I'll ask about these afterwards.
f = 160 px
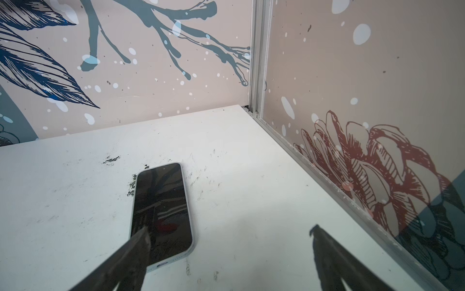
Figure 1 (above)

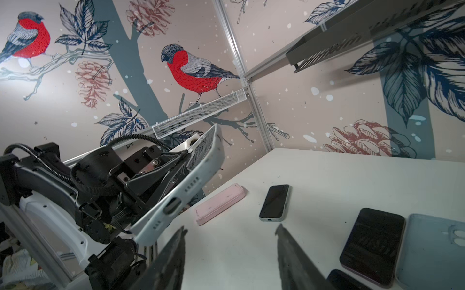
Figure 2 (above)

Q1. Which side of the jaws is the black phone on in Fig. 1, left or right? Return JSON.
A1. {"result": "left"}

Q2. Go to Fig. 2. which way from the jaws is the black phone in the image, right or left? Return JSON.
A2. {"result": "right"}

